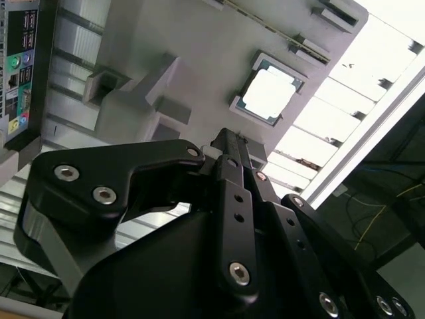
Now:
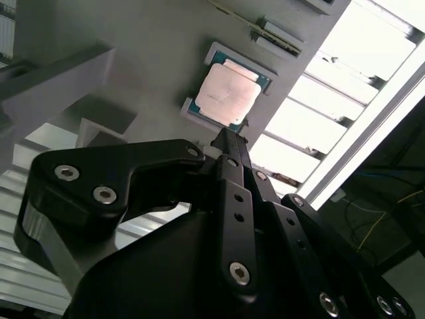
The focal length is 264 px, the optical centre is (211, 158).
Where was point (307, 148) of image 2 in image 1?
[327, 138]
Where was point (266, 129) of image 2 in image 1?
[295, 122]
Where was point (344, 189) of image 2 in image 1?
[346, 185]
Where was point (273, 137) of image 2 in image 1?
[300, 129]
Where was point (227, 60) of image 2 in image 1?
[270, 66]
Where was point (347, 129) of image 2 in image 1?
[360, 121]
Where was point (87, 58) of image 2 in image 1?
[167, 65]
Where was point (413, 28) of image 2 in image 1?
[413, 41]
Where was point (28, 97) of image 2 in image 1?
[151, 95]
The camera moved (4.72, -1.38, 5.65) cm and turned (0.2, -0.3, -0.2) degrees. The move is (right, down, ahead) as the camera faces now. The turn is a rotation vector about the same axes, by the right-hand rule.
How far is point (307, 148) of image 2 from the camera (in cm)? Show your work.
In image 1: (327, 138)
Lens distortion: small
Without the rotation = (327, 138) rotated by (-0.2, 0.3, 0.2) degrees = (329, 139)
Parallax in x = 329 - 307 = 22 px
Pixels from centre = 329 - 211 = 118 px
Depth = (focal length × move right - pixels from centre × move ahead) / parallax = (264 × 4.72 - 118 × 5.65) / 22 = (1246.08 - 666.7) / 22 = 579.38 / 22 = 26.3 cm
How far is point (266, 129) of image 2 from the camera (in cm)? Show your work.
In image 1: (295, 122)
Lens distortion: small
Without the rotation = (295, 122) rotated by (-0.2, 0.3, 0.2) degrees = (297, 123)
Parallax in x = 297 - 266 = 31 px
Pixels from centre = 297 - 211 = 86 px
Depth = (focal length × move right - pixels from centre × move ahead) / parallax = (264 × 4.72 - 86 × 5.65) / 31 = (1246.08 - 485.9) / 31 = 760.18 / 31 = 24.5 cm
